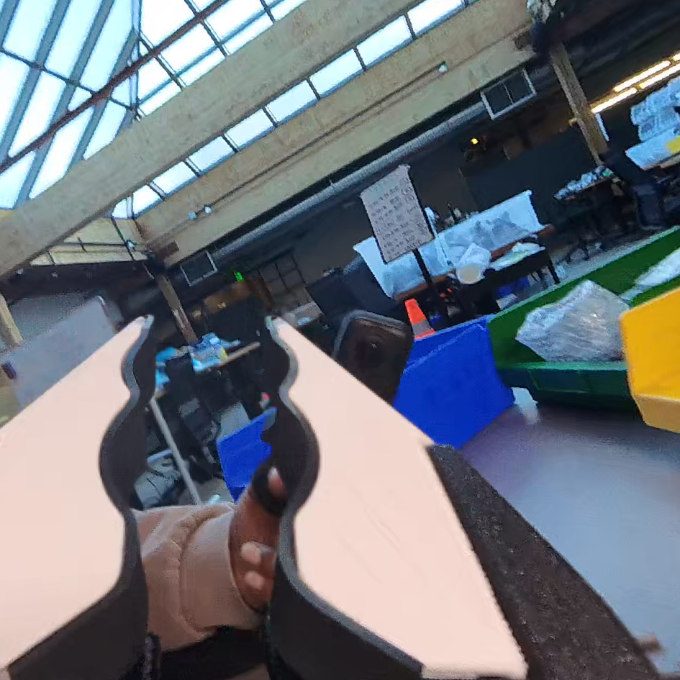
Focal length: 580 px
How much distance separates the camera from pixel (x=558, y=600), in m?
Its depth is about 0.075 m.
Is pixel (x=481, y=668) less than 0.03 m away from where the picture was taken? True or false?
False.
Is pixel (x=358, y=526) or pixel (x=488, y=413) the nearer one?
Pixel (x=358, y=526).
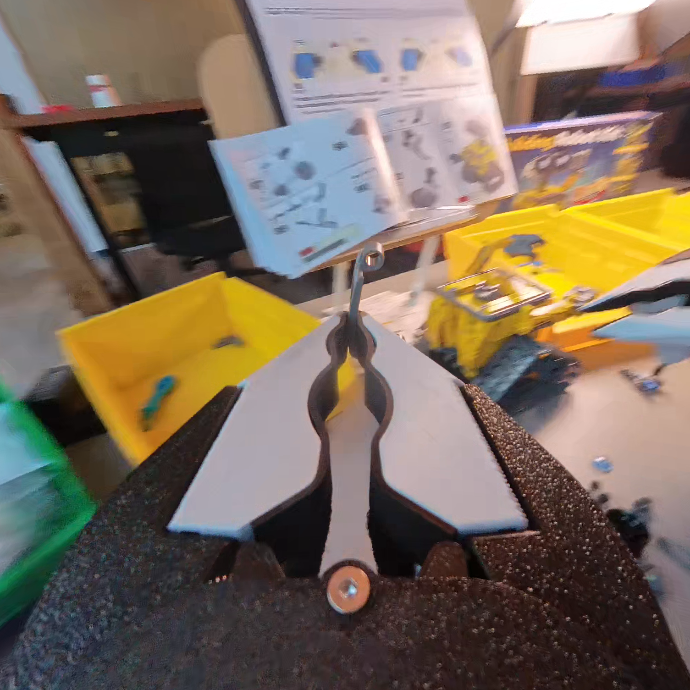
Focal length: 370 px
How much distance separates the camera from pixel (x=511, y=433), in m?
Its depth is about 0.081 m.
Is pixel (x=90, y=480) less than 0.18 m away from where the picture was taken? True or false?
False.
Is pixel (x=563, y=555) or pixel (x=417, y=199) the nearer one?
Pixel (x=563, y=555).
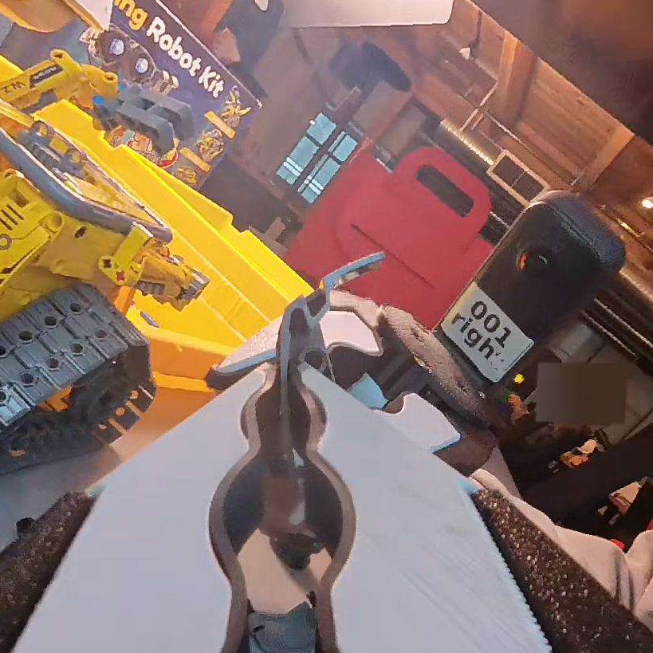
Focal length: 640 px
How much distance separates the camera from pixel (x=72, y=290), in m?
Its depth is about 0.280 m.
Is pixel (x=1, y=606) less than 0.04 m away from where the picture was taken? True or false?
False.
Is pixel (x=202, y=533) or pixel (x=292, y=603) the nearer one?
Pixel (x=202, y=533).
